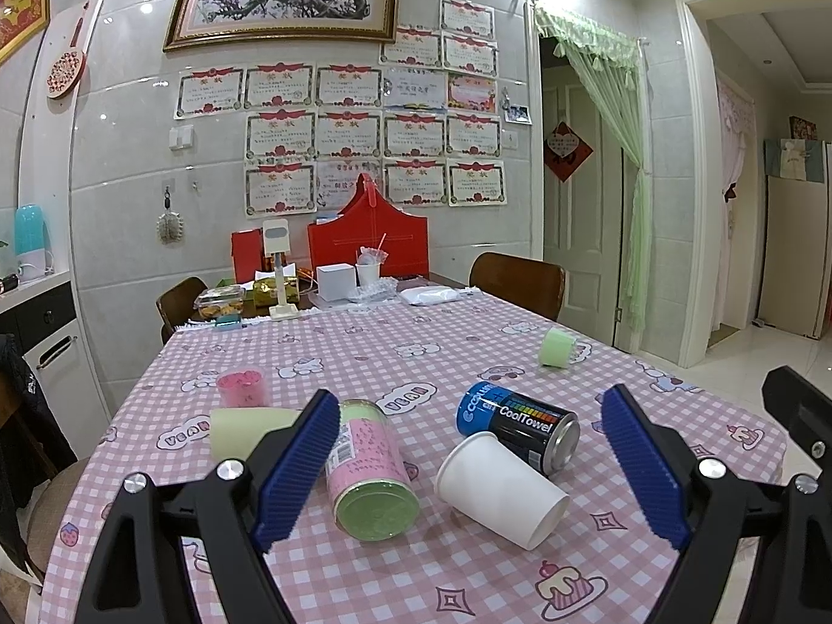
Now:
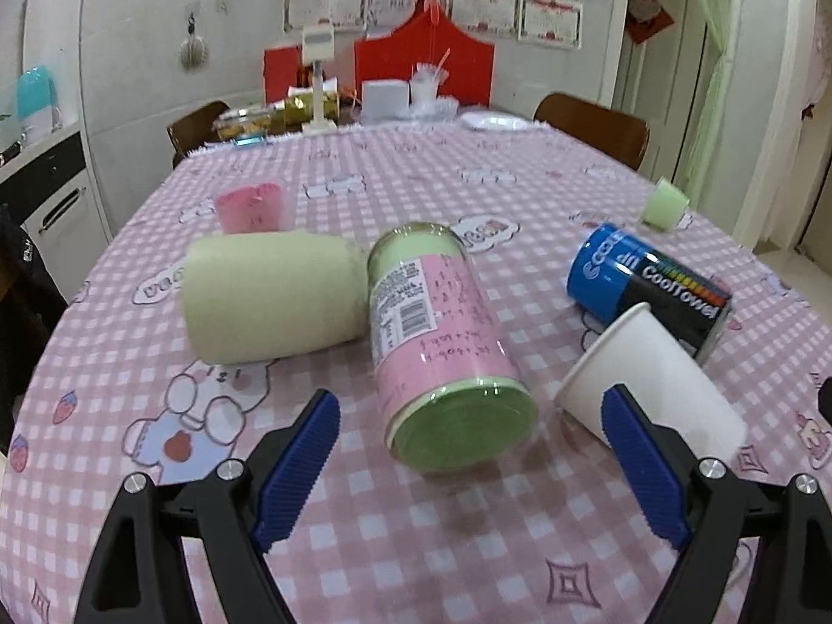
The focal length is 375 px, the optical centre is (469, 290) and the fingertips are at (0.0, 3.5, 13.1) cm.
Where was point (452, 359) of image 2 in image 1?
[362, 471]
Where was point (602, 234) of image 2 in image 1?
[475, 390]
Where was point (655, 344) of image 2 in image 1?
[486, 455]
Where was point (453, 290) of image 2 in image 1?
[366, 438]
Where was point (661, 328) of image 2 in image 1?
[496, 445]
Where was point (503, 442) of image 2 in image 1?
[403, 520]
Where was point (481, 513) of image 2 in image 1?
[397, 563]
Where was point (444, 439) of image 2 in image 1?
[365, 515]
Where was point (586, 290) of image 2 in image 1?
[468, 429]
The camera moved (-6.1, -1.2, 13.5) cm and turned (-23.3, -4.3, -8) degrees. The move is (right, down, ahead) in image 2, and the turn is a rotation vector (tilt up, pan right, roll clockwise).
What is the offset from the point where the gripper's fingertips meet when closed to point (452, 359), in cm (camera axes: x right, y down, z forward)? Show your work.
Match in image 1: (362, 471)
Lens distortion: too large to triangulate
Depth: about 14.0 cm
Right of the camera = (x - centre x) * depth / focal length = (452 - 469) * 14.0 / 375 = -0.6 cm
Down from the camera = (y - centre y) * depth / focal length = (359 - 290) * 14.0 / 375 = 2.6 cm
From the fingertips = (right, down, depth) - fingertips = (-0.6, 2.6, 14.0) - (0.0, 3.5, 13.1) = (-0.6, -0.9, 0.9) cm
Would the fingertips close on that exact spot? maybe
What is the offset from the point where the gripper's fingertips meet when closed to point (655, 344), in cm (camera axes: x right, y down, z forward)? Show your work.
Match in image 1: (486, 455)
Lens distortion: too large to triangulate
Depth: about 15.7 cm
Right of the camera: about 8.6 cm
Down from the camera: about 2.5 cm
From the fingertips = (right, down, depth) - fingertips = (8.6, 2.5, 15.7) - (0.0, 3.5, 13.1) = (8.6, -1.0, 2.6) cm
Would the fingertips close on that exact spot? no
